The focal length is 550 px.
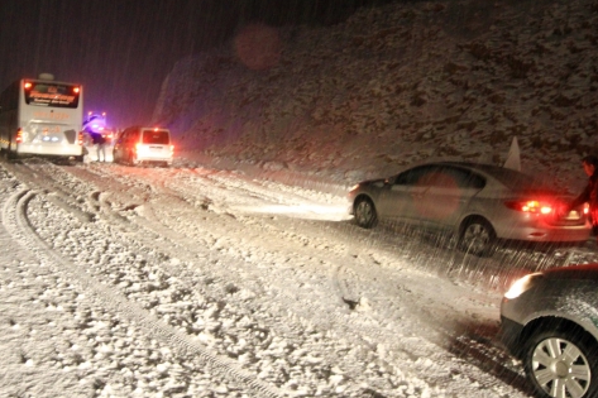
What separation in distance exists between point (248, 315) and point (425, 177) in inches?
220

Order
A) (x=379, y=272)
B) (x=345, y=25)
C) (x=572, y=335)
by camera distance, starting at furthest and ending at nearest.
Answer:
(x=345, y=25) > (x=379, y=272) > (x=572, y=335)

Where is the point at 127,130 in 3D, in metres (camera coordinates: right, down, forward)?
(-7.79, -3.09, 24.29)

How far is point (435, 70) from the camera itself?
25753 mm

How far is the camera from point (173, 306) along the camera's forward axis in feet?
19.3

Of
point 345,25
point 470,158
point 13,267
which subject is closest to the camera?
point 13,267

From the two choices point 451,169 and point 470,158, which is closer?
point 451,169

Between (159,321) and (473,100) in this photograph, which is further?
(473,100)

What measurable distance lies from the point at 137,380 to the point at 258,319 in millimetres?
1810

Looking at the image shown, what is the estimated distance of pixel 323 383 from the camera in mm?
4481

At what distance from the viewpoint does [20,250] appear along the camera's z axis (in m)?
7.50

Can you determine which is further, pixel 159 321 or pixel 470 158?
pixel 470 158

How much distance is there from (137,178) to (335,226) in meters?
9.23

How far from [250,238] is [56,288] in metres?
4.07

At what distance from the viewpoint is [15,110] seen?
22.4 meters

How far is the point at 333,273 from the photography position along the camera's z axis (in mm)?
7739

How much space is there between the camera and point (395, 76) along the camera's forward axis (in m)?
27.2

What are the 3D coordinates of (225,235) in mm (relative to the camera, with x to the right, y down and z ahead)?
(-1303, 647, 9688)

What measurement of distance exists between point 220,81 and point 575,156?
27.5m

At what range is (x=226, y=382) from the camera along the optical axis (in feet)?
14.2

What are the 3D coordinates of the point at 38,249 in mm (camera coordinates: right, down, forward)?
(-3733, 727, 7683)

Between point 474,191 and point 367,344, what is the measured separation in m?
4.84

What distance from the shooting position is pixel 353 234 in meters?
10.7
